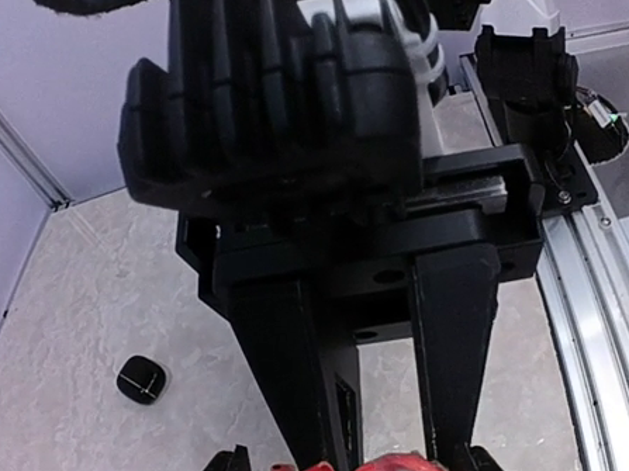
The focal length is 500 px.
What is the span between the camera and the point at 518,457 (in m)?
0.309

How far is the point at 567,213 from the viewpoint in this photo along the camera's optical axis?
41.9 centimetres

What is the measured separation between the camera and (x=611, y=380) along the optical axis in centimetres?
31.3

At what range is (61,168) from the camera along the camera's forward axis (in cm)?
81.5

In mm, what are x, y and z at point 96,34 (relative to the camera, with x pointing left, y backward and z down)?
(313, -622, -283)

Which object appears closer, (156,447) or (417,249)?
(417,249)

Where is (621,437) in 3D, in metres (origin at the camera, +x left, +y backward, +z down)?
(-0.214, -0.284, 0.145)

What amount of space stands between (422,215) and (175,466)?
0.387 metres

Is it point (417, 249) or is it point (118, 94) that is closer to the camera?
point (417, 249)

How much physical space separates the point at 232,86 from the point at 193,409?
0.437 metres

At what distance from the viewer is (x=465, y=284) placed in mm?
107

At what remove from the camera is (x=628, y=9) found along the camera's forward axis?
54.9 centimetres

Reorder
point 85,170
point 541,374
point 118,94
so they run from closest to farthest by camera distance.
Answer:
point 541,374 → point 118,94 → point 85,170

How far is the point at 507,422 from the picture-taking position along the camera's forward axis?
328 millimetres

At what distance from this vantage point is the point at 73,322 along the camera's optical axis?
0.578m

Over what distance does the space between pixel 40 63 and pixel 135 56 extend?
0.544 feet

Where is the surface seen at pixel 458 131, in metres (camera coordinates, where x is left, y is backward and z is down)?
(-0.164, -0.547, -0.120)

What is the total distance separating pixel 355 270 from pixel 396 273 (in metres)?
0.011

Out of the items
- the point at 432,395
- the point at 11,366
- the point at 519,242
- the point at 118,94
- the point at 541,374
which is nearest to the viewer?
the point at 432,395

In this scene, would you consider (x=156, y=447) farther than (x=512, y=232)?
Yes

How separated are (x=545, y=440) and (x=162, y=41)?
64.9 cm

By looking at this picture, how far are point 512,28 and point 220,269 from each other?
35.1cm

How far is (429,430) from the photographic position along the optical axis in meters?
0.104
